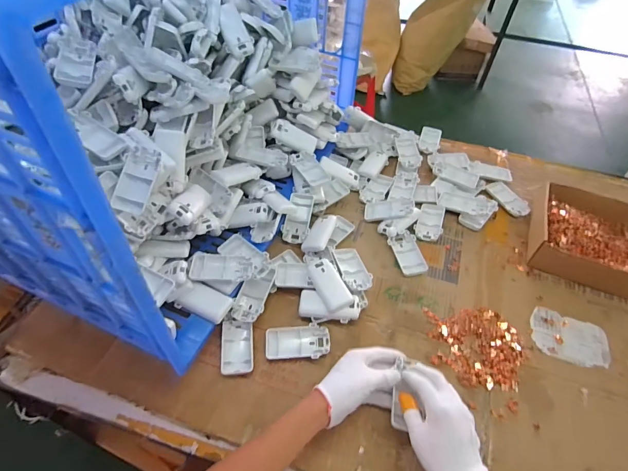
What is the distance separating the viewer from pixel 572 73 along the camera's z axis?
2.26 m

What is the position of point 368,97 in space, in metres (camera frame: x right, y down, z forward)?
(0.241, -0.609, 1.673)

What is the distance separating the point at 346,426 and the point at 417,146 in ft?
1.98

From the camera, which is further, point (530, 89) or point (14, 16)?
point (530, 89)

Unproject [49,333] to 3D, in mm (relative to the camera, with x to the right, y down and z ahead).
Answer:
(-390, 145, 567)

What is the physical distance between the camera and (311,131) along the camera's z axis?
764 mm

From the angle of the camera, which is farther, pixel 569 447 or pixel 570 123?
pixel 570 123

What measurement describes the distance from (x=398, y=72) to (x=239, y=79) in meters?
1.62

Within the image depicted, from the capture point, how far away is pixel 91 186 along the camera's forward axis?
272 mm

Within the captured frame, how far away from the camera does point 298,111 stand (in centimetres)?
75.3

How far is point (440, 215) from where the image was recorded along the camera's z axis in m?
0.72

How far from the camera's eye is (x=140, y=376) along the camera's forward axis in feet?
1.75

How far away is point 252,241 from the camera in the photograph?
637 millimetres

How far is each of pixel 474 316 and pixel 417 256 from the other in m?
0.13

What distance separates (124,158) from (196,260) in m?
0.18

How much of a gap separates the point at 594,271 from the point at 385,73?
1.73m

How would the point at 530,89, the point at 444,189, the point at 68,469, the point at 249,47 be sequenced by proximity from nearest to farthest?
the point at 249,47 < the point at 444,189 < the point at 68,469 < the point at 530,89

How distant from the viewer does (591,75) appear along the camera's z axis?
2218mm

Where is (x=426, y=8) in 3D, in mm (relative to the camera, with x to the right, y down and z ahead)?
(583, -1175, 1956)

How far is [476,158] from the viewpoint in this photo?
85.7 cm

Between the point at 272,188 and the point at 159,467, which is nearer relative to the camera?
the point at 272,188

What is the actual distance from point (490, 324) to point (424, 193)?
0.969ft

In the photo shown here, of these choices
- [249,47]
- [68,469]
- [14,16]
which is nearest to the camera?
[14,16]
